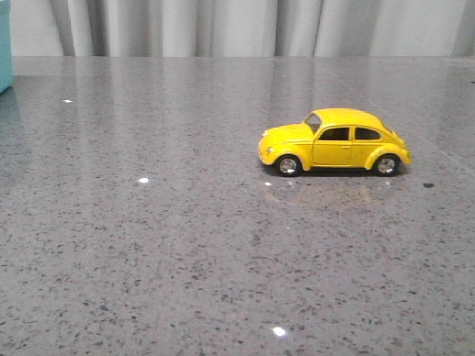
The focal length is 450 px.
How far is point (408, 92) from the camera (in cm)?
80.2
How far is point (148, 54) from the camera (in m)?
0.847
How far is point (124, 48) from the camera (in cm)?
76.5
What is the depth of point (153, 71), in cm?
87.0
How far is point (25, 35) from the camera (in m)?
0.738
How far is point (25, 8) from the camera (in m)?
0.717
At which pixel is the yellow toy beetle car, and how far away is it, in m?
(327, 138), 0.312 m
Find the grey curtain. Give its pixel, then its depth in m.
(62, 5), 0.791 m
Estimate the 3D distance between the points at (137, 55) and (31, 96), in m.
0.195
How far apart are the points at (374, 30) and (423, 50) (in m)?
0.089
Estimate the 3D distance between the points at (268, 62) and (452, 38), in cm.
30.8
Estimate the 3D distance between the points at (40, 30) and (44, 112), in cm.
13.5
